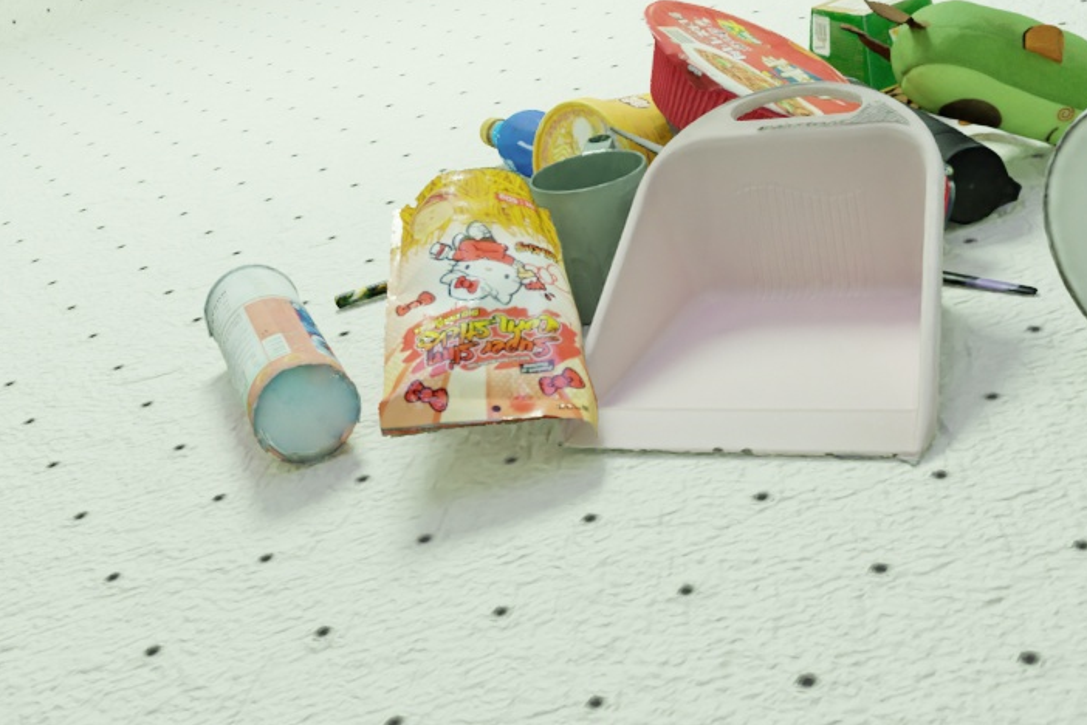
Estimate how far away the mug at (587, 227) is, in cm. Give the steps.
Edges: (642, 155), (582, 324)
Real size across the view ~ 13.0 cm
Size in pixels = sqrt((642 - 582)**2 + (324 - 155)**2) = 179 px
Focal length ~ 1420 px
Distance from the camera = focal length * real size / size in pixels = 1420 * 13.0 / 179 = 103.1 cm
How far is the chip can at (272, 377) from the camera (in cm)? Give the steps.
Edges: (234, 269), (328, 456)
Real size across the view ~ 14.3 cm
Size in pixels = sqrt((328 - 234)**2 + (456 - 269)**2) = 209 px
Distance from the camera = focal length * real size / size in pixels = 1420 * 14.3 / 209 = 97.2 cm
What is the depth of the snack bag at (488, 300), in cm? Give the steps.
Edges: (486, 167), (486, 424)
Real size across the view ~ 16.0 cm
Size in pixels = 424 - 167 = 257 px
Distance from the camera = focal length * real size / size in pixels = 1420 * 16.0 / 257 = 88.4 cm
